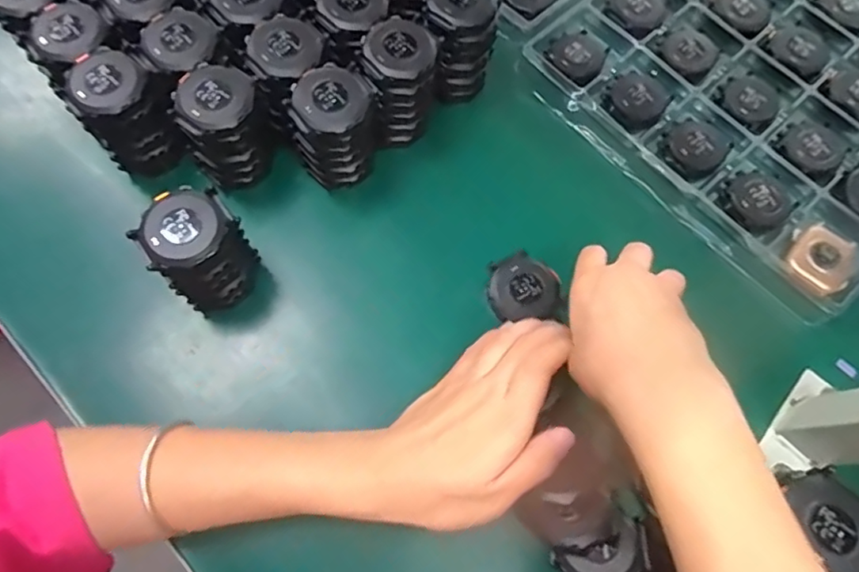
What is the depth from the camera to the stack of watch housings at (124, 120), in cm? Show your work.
Edge pixels: (124, 52), (124, 170)
Physical size parallel to the image plane ≈ 8.2 cm
Size in the image = 170 − 52 = 118 px
Focal length ≈ 550 px
Distance = focal length × physical size ÷ size in the image = 550 × 8.2 ÷ 118 = 38.2 cm
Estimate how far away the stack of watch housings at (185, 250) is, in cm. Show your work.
Edge pixels: (154, 196), (240, 300)
Physical size parallel to the image plane ≈ 8.6 cm
Size in the image = √((240 − 154)² + (300 − 196)²) = 135 px
Distance = focal length × physical size ÷ size in the image = 550 × 8.6 ÷ 135 = 35.0 cm
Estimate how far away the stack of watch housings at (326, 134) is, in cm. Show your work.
Edge pixels: (331, 63), (331, 189)
Physical size parallel to the image plane ≈ 8.8 cm
Size in the image = 189 − 63 = 126 px
Distance = focal length × physical size ÷ size in the image = 550 × 8.8 ÷ 126 = 38.4 cm
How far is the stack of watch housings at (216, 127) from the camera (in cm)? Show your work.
Edge pixels: (205, 65), (241, 188)
Physical size parallel to the image plane ≈ 8.9 cm
Size in the image = √((241 − 205)² + (188 − 65)²) = 128 px
Distance = focal length × physical size ÷ size in the image = 550 × 8.9 ÷ 128 = 38.2 cm
